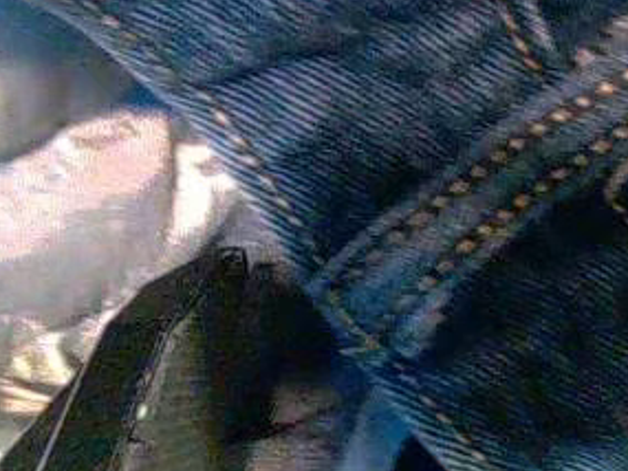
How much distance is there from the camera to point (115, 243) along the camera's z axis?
0.352ft

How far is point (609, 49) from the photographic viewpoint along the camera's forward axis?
0.309 ft

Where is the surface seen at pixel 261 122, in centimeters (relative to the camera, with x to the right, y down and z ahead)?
(-0.5, -1.2, 9.2)

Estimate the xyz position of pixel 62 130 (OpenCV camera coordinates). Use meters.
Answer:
(-0.028, -0.012, 0.105)

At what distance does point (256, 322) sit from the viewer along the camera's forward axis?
10.1cm

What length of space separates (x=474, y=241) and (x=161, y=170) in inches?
1.43

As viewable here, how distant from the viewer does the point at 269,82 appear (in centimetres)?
9.1

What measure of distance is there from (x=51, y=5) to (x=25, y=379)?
43mm

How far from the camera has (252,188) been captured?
95mm

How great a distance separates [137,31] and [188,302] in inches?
1.05

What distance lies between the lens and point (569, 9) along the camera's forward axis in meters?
0.093

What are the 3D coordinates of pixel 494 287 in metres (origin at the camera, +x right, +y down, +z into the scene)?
(0.019, 0.006, 0.095)

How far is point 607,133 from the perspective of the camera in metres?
0.094

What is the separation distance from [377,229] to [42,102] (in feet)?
0.131

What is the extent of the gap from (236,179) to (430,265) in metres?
0.022

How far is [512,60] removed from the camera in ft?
0.304

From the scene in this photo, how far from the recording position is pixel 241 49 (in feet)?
0.292
